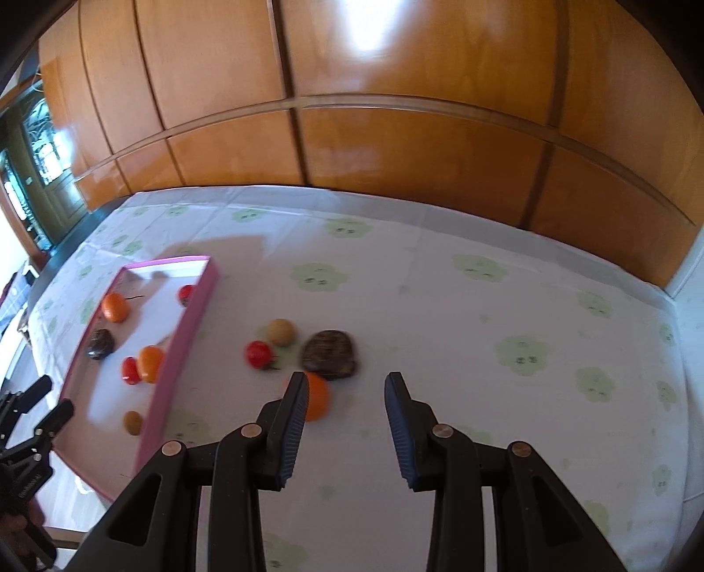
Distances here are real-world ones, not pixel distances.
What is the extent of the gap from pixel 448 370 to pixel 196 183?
0.67 m

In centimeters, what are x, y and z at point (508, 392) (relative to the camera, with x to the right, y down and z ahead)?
(14.7, 7.8, 20.5)

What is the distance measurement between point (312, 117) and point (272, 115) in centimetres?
7.7

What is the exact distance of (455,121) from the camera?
0.921 ft

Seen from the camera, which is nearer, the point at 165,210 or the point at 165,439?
the point at 165,439

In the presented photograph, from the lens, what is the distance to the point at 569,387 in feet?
0.64

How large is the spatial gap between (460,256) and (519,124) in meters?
0.21

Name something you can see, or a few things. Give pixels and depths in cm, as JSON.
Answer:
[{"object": "red fruit", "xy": [258, 354], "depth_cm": 22.8}, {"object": "pale round fruit", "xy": [280, 332], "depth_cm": 24.3}, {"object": "wooden panelled wall", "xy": [396, 145], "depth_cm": 34.5}, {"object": "table", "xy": [484, 330], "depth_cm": 24.6}, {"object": "dark fruit", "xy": [329, 354], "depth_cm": 22.1}]

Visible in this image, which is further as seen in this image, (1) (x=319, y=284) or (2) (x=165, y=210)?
(2) (x=165, y=210)

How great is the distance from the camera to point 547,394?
0.20 m

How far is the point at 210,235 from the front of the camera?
378mm

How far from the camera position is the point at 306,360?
0.22m

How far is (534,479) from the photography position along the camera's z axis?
50mm

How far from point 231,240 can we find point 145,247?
20.1 cm

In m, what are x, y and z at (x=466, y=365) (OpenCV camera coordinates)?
(0.109, 0.054, 0.227)

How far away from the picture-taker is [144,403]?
0.21 metres

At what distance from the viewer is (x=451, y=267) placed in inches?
11.80

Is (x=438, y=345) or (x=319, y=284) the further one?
(x=319, y=284)
